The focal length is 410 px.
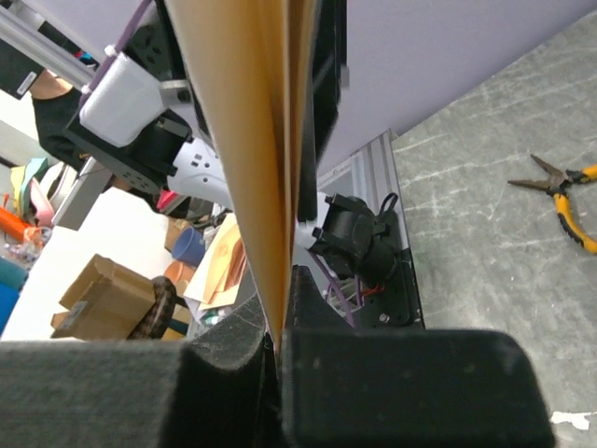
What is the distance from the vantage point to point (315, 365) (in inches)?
1.29

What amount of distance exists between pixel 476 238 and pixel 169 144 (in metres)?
0.397

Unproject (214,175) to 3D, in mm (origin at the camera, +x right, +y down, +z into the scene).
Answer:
(-95, -54, 459)

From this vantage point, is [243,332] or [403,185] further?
[403,185]

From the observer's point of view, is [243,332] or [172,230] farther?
[172,230]

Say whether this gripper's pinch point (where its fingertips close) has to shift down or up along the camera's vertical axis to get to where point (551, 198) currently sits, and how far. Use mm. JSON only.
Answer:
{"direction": "up", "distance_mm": 48}

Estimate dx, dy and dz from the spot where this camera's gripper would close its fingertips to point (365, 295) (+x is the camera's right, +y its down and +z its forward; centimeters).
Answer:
(10.1, 8.7, 44.7)

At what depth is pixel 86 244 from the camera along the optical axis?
8.707 feet

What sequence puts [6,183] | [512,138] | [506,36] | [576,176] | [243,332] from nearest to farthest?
[243,332] → [576,176] → [512,138] → [506,36] → [6,183]

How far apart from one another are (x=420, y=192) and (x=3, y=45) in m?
0.790

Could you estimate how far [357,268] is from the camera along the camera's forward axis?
0.538 metres

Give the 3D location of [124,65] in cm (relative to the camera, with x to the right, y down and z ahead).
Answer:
(-13.4, -12.2, 31.2)

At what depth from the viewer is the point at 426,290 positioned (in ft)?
1.746

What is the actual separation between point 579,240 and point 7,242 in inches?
123.47

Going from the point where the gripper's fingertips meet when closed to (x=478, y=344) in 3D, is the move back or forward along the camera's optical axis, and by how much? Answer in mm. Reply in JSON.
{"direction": "back", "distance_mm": 116}

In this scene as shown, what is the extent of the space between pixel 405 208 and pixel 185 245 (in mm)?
2251

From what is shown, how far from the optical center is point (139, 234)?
2934 millimetres

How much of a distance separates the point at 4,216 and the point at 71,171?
50.4 centimetres

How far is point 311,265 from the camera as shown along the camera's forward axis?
0.729 meters

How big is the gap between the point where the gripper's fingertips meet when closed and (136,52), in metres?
0.227

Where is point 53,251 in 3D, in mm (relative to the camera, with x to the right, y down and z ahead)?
(-1503, 169, 2508)

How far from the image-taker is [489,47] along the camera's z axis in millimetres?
630

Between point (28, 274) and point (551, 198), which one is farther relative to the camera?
point (28, 274)

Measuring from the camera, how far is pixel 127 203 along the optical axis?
2992mm

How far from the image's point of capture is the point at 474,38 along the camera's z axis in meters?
0.622

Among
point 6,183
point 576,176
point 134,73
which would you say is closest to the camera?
point 134,73

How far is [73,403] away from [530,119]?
63.6 cm
